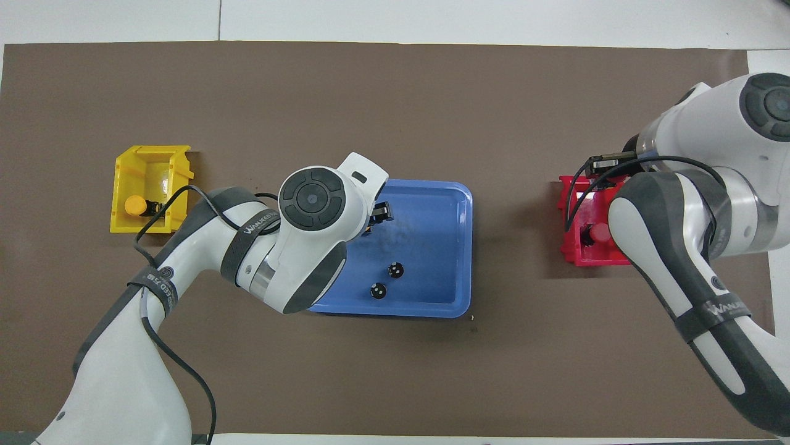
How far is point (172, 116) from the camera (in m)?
0.881
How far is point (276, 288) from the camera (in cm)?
46.7
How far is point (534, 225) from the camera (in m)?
0.852
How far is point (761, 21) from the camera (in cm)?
91.0
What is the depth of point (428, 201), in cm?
85.7
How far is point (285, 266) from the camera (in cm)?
45.9
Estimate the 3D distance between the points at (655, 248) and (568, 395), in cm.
51.7
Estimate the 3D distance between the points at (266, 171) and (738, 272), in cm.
97.5
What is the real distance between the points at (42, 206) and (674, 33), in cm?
137.2
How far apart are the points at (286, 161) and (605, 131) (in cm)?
66.8
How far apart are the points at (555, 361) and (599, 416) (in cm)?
13.3
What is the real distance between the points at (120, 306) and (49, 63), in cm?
81.5
